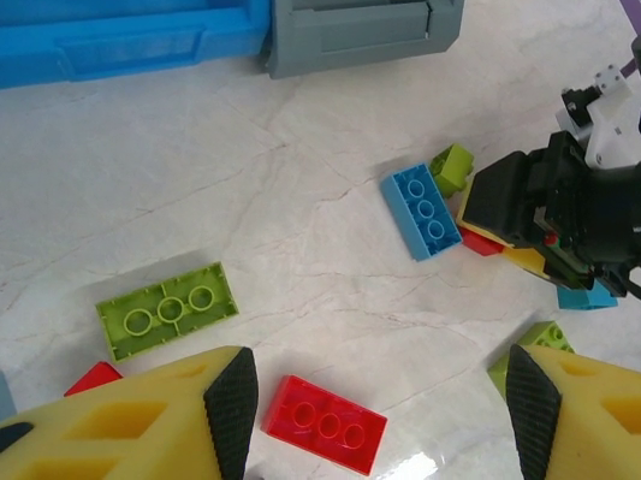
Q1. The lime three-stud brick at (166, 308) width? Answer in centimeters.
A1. 3.0 centimeters

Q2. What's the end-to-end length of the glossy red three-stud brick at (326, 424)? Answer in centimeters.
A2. 6.7 centimeters

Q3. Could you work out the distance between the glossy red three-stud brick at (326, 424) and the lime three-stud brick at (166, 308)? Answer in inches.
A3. 4.2 inches

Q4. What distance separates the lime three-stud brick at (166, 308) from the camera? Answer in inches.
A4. 9.8 inches

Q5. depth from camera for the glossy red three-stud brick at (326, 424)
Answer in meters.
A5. 0.261 meters

